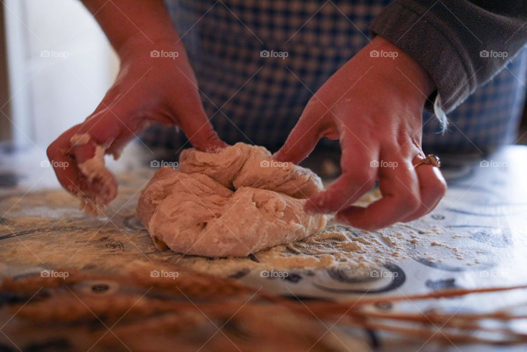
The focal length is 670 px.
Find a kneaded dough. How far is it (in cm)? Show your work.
Location: (229, 202)
Edge pixels: (137, 209), (321, 187)
Apparent span = sqrt((321 - 137)^2 + (209 - 187)^2) = 185 px
Actual span ≈ 16.0 cm
Depth = focal length * actual span / apparent span = 670 * 16.0 / 185 = 57.9 cm
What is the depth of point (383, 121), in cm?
53.1
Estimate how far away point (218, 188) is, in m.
0.610
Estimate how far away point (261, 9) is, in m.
0.796
